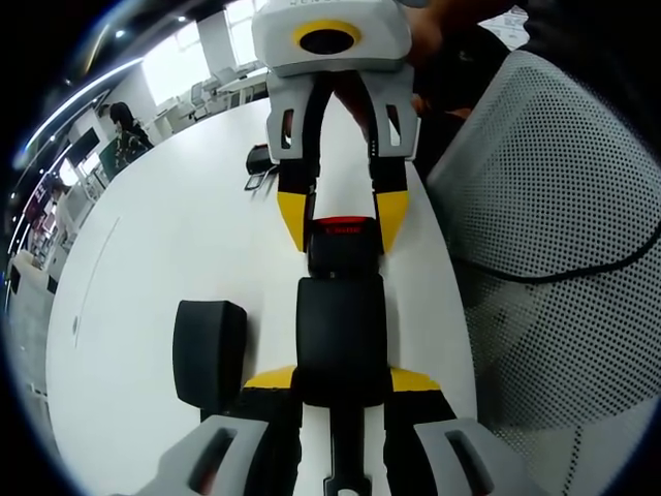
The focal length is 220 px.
<question>Estimate the distance between the camera and the spot at pixel 317,160. (in m) No need to be exact.</question>
<answer>About 0.15 metres</answer>
<question>Need to know how much deeper the spot at pixel 517,278 is than the spot at pixel 409,373. (in m) No need to be exact.</question>
<answer>About 0.03 metres</answer>
<question>I want to know how far the spot at pixel 202,225 is from the camera. (in m) No need to be exact.</question>
<answer>About 0.21 metres</answer>
<question>Quick one: depth of the spot at pixel 266,383, in m? No need to be exact.</question>
<answer>About 0.08 metres</answer>
